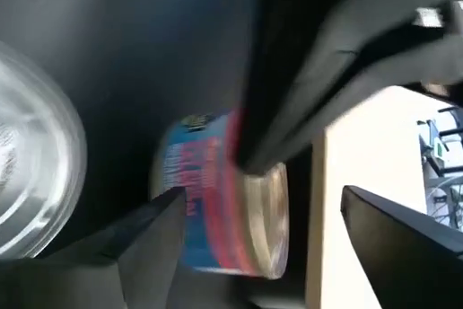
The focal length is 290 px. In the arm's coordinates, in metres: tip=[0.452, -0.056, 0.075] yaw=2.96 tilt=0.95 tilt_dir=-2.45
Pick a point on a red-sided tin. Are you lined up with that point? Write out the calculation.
Red-sided tin: pixel (221, 201)
Where the gripper would land if lowered straight down: (260, 199)
Error right in the picture ≈ -0.011 m
Error up in the picture ≈ -0.001 m
Picture right, in the arm's axes = (cos(yaw), sin(yaw)) = (cos(2.96), sin(2.96)) = (-0.984, 0.181)
Picture up, in the arm's axes = (-sin(yaw), cos(yaw)) = (-0.181, -0.984)
Move = error right * picture right + error up * picture up = -0.011 * (-0.984, 0.181) + (-0.001) * (-0.181, -0.984) = (0.011, -0.001) m
Goal = tip + move = (0.452, -0.056) + (0.011, -0.001) = (0.463, -0.057) m
Length of the move = sqrt(0.011^2 + (-0.001)^2) = 0.011 m
Lined up (within 0.02 m)? 0.011 < 0.02, so yes
